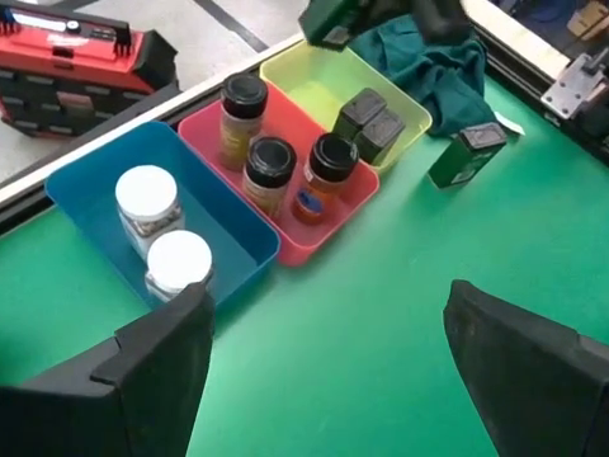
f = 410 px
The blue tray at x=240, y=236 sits 33.1 centimeters from the gripper's fingertips.
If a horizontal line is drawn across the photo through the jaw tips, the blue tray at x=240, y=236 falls above it.
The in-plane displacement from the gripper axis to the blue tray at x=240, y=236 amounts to 6.4 centimeters to the left and 9.7 centimeters down.
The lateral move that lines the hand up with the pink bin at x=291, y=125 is 1.1 centimeters to the left.
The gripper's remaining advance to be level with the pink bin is 39.7 centimeters.
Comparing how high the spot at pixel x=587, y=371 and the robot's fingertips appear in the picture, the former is lower.
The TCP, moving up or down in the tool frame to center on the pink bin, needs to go 1.0 centimeters up.
